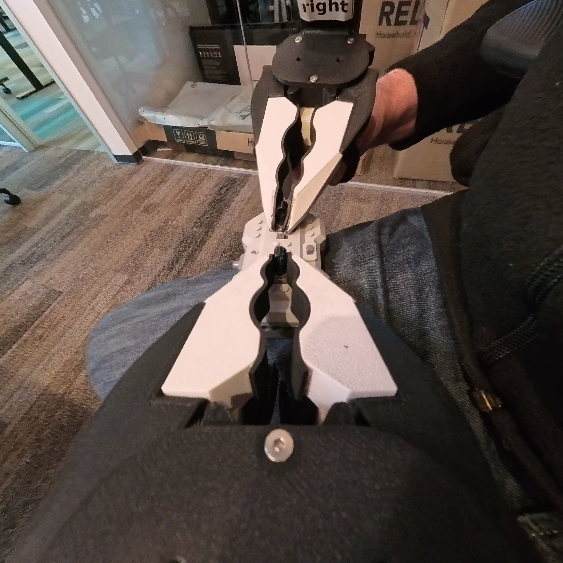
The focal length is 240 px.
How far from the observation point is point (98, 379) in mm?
190

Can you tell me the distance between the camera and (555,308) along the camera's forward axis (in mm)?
75

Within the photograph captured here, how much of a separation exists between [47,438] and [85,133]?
232.9 centimetres

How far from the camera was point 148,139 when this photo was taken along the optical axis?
157.9cm

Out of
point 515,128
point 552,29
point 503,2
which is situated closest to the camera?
point 515,128

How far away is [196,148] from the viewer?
5.136ft

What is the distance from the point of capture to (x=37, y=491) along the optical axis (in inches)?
26.86

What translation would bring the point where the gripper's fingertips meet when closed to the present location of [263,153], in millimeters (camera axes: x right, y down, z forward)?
(-13, -76, 17)

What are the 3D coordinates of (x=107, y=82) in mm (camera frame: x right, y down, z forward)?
(-969, -1108, 1317)

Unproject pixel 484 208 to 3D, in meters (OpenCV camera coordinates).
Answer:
(0.099, -0.036, 0.115)

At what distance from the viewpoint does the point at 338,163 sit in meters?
0.164

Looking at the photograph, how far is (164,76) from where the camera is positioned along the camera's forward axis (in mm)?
1586

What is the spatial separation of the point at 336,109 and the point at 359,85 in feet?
0.082

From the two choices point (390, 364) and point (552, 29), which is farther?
point (552, 29)

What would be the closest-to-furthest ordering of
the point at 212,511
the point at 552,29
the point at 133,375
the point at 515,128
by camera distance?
the point at 212,511, the point at 133,375, the point at 515,128, the point at 552,29

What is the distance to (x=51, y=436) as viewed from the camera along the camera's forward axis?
75.7 cm

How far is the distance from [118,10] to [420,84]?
1.905 meters

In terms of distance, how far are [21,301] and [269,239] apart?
1484mm

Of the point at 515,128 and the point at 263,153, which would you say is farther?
the point at 263,153

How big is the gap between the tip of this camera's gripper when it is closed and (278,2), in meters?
2.971

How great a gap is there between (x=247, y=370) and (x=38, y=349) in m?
1.302

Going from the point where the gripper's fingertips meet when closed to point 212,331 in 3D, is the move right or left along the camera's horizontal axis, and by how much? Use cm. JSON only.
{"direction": "left", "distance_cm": 2.4}

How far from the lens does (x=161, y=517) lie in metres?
0.040

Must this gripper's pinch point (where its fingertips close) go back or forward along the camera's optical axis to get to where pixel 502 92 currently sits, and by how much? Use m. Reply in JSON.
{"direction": "forward", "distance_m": 0.083}

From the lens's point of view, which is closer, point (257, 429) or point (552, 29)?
point (257, 429)

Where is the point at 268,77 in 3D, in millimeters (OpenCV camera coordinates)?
(-10, -157, 183)

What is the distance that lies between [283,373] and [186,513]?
9.9cm
